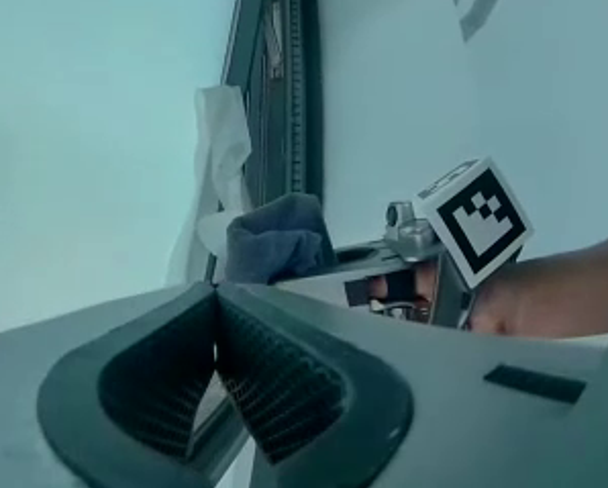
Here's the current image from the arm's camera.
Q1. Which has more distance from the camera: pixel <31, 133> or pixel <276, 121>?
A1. pixel <276, 121>

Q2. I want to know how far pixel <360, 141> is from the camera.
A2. approximately 0.521 m

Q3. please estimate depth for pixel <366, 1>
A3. approximately 0.470 m

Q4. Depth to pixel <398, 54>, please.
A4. approximately 0.479 m

